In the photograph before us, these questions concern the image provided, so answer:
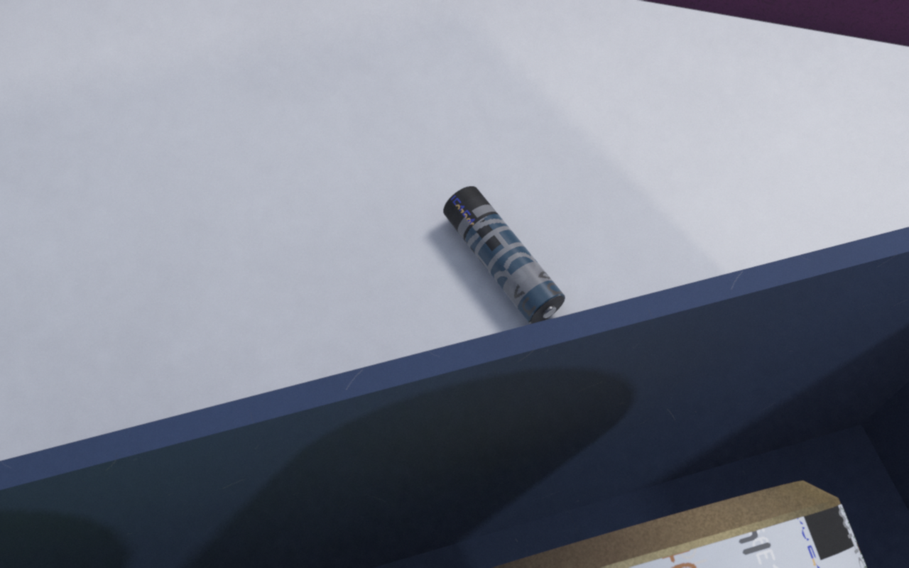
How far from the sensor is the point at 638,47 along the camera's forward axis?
1.168ft

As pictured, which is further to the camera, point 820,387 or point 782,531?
point 820,387

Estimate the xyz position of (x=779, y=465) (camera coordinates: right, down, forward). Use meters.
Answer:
(0.095, 0.053, 0.269)

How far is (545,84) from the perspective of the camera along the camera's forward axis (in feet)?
1.13

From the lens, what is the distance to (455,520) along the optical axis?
23.5 centimetres

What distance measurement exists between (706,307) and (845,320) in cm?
4.6

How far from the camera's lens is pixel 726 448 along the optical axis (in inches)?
9.96

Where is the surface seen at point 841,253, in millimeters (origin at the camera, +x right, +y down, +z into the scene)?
(71, -6, 168)

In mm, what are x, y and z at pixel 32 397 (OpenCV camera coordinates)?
(-128, 34, 279)

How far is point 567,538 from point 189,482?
0.421ft

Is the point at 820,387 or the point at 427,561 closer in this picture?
the point at 820,387

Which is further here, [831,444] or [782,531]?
[831,444]

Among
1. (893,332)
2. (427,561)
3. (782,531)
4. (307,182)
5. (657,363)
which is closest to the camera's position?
(782,531)

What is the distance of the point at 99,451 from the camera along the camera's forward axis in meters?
0.15

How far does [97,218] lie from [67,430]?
0.08 metres

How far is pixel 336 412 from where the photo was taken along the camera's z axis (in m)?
0.15

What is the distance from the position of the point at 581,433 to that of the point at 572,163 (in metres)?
0.15

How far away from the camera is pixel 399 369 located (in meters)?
0.15

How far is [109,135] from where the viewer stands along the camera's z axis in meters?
0.33

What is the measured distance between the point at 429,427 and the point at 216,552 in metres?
0.06

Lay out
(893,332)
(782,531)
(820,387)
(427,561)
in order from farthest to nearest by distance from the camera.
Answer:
(427,561) > (820,387) > (893,332) > (782,531)

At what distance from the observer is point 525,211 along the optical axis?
31.6 centimetres
